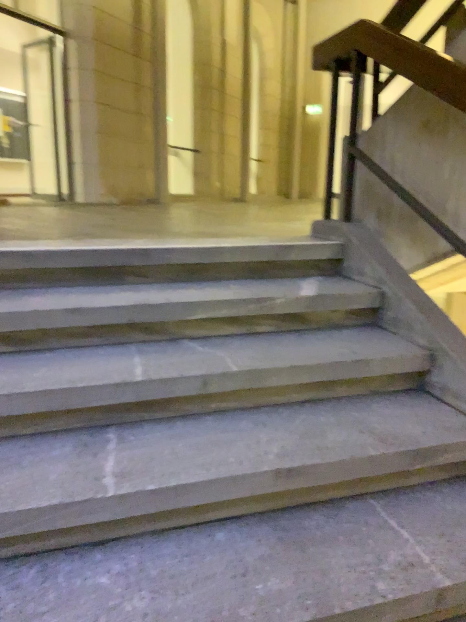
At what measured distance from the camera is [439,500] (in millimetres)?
1469

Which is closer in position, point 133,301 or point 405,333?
point 133,301

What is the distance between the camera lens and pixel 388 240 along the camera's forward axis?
7.91 feet

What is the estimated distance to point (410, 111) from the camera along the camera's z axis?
2.16 meters

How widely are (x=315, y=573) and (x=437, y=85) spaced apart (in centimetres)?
156

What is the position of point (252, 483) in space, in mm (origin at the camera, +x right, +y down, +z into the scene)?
(53, 462, 1343)

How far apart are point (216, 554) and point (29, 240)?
1468 millimetres

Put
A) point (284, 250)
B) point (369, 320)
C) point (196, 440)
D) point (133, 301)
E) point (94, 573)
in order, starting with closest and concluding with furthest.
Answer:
point (94, 573)
point (196, 440)
point (133, 301)
point (369, 320)
point (284, 250)

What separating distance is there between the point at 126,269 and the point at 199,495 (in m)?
1.09

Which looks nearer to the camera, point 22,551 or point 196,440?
point 22,551

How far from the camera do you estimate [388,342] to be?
1898mm

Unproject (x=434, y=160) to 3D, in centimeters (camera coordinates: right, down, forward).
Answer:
(80, -57, 206)

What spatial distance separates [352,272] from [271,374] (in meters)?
0.79

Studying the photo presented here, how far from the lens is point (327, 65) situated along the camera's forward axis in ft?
7.98

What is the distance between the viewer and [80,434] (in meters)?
1.47

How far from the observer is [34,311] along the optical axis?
67.6 inches

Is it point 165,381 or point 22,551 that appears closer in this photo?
point 22,551

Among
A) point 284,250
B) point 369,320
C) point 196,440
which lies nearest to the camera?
point 196,440

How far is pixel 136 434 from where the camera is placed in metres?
1.48

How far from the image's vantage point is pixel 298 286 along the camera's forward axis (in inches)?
81.3

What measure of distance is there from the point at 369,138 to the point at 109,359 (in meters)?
1.54

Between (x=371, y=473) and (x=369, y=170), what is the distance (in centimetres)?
130

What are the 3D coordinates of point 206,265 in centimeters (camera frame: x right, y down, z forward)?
(-11, -17, 219)
